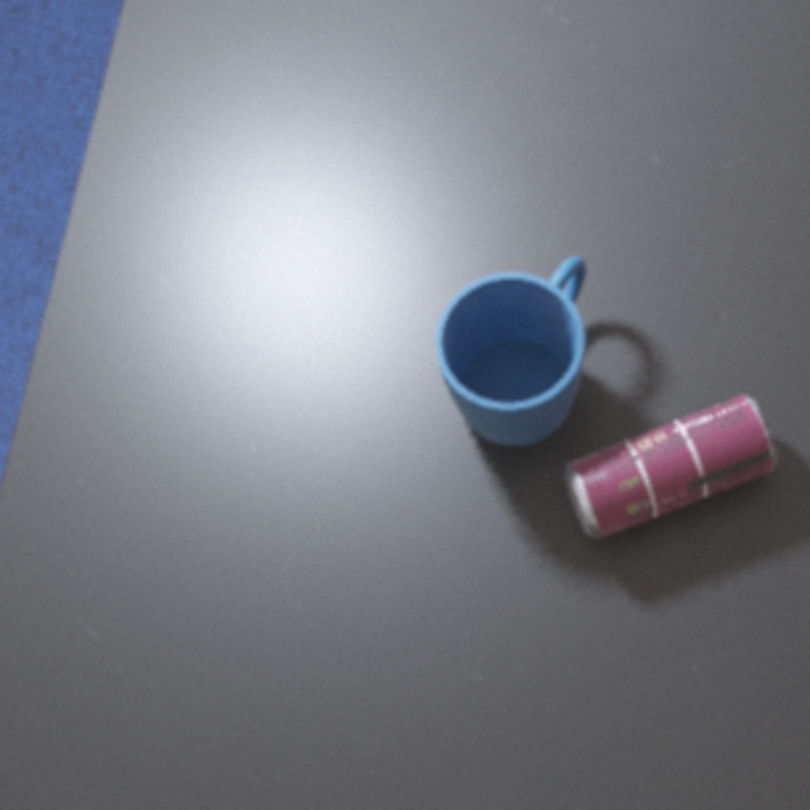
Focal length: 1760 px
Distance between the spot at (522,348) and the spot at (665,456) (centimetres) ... 14.5 cm
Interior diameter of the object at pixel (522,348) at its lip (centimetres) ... 8.8 cm
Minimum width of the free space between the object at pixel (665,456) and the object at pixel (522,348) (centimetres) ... 3.0 cm
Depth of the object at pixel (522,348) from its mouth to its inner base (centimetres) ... 8.5 cm
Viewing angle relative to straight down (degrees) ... 22°
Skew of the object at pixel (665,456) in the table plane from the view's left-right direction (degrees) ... 20°
